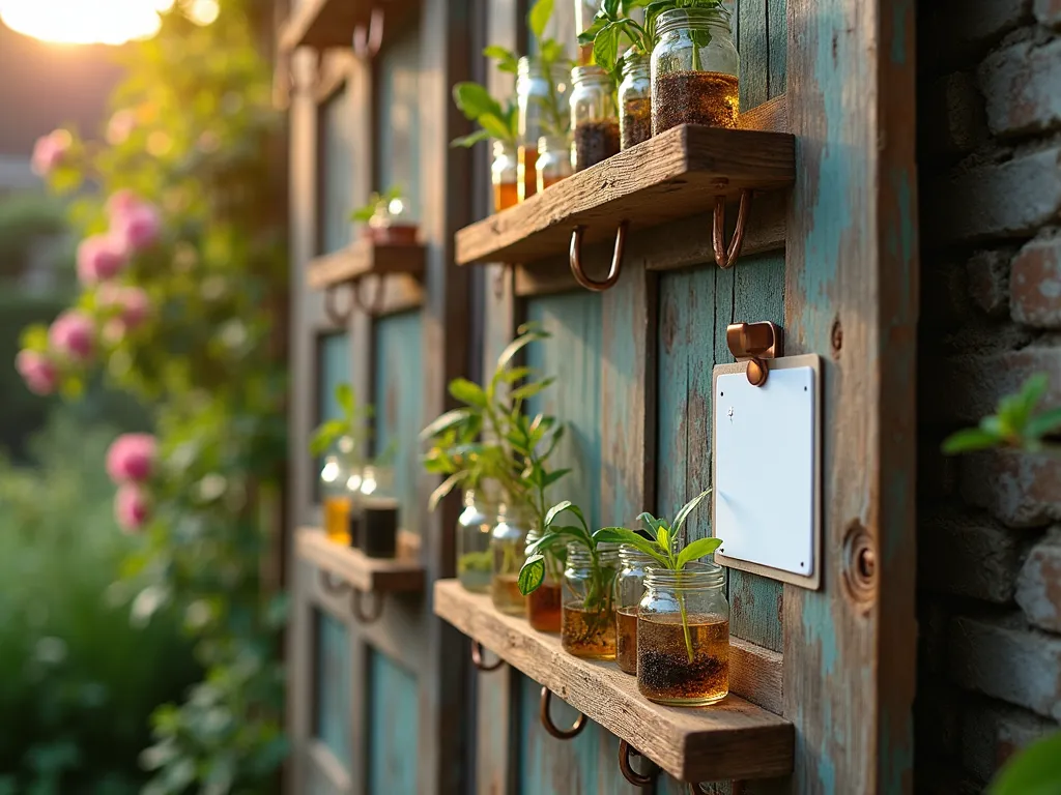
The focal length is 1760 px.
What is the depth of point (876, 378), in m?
1.42
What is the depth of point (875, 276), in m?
1.43
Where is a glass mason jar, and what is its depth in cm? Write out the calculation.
Position in the image: (683, 636)
Opposite edges: (681, 705), (687, 564)
Size in pixels = sqrt((687 - 681)**2 + (705 - 564)**2) = 141 px
Real size ~ 12.5 cm
Distance from the camera = focal length * real size / size in pixels = 1760 * 12.5 / 141 = 156.0 cm
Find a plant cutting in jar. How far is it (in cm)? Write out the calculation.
Position in the image: (667, 548)
Opposite edges: (647, 512), (691, 660)
Size in pixels = sqrt((691 - 647)**2 + (660 - 512)**2) = 154 px
Real size ~ 13.9 cm
Distance from the camera = focal length * real size / size in pixels = 1760 * 13.9 / 154 = 158.9 cm
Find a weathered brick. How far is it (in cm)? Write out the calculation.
Position in the image: (967, 557)
Opposite edges: (918, 538), (1015, 576)
Size in pixels = sqrt((1015 - 918)**2 + (576 - 538)**2) = 104 px
Real size ~ 8.7 cm
Distance from the camera = focal length * real size / size in pixels = 1760 * 8.7 / 104 = 147.2 cm
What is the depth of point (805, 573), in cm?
150.2
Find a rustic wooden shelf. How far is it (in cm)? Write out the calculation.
Position in the image: (623, 704)
Opposite edges: (435, 606), (785, 774)
Size in pixels = sqrt((785 - 435)**2 + (774 - 606)**2) = 388 px
Real size ~ 34.2 cm
Distance from the camera = focal length * real size / size in pixels = 1760 * 34.2 / 388 = 155.1 cm
